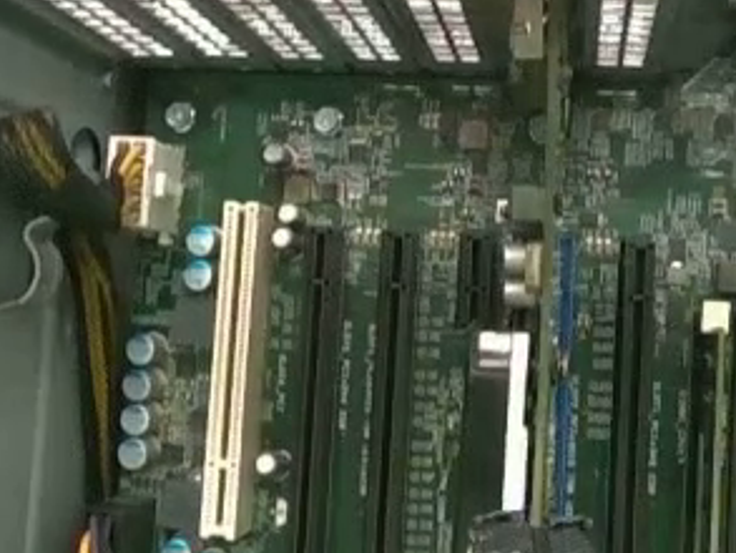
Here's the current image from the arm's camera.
Is the spot at 54,54 at less than 0.5 metres from the camera? (yes/no)

Yes

Find the real distance, not the image one, between the spot at 420,466 and the spot at 54,54.

0.137 metres

The spot at 420,466 is how far from the camera?

0.257 metres

What's the depth of the spot at 207,307 in this frame?

0.267 metres

Let me know the depth of the spot at 109,416.

0.268 metres

Tell me the distance from the viewpoint to the spot at 244,71.

0.276 metres

What's the distance to the spot at 528,94 from the camera position?

0.243 metres

Tell me the distance between the camera and the spot at 86,514.

0.273 metres

